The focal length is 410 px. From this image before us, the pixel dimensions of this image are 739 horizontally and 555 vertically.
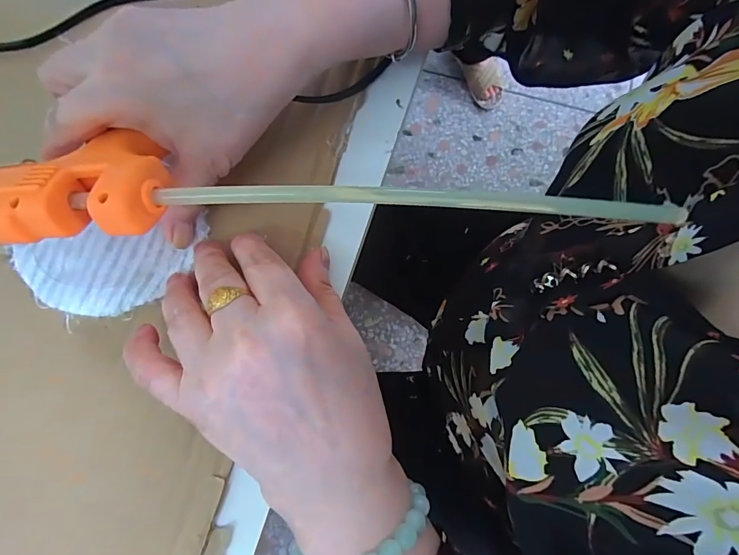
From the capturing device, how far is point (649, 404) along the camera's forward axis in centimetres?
14.2

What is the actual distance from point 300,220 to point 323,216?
14 millimetres

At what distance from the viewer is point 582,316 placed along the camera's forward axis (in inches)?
7.29

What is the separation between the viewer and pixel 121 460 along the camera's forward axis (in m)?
0.202

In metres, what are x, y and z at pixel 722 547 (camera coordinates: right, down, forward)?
(0.113, 0.086, 0.132)

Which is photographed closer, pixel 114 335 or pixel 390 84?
pixel 114 335

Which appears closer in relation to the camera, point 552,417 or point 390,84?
point 552,417

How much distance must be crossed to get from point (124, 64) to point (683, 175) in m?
0.249

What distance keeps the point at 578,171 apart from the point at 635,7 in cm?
9.2

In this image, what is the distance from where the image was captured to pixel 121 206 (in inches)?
6.49

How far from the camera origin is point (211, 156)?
20.4 cm

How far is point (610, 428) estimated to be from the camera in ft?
0.476

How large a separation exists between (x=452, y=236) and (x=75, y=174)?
0.399 metres

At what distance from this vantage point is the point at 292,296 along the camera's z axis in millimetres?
180

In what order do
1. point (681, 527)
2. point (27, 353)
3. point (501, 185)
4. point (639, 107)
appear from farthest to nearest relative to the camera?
point (501, 185)
point (27, 353)
point (639, 107)
point (681, 527)

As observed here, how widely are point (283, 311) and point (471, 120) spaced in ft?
3.841

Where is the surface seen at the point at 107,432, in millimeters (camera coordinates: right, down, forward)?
(-130, 77, 205)

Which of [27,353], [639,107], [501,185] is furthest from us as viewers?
[501,185]

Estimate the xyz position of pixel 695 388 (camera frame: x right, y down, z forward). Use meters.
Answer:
(0.107, 0.036, 0.135)

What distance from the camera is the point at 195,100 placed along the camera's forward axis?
0.610ft

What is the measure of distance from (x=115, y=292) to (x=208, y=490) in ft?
0.378

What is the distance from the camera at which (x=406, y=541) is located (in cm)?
18.1

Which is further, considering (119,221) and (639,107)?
(639,107)
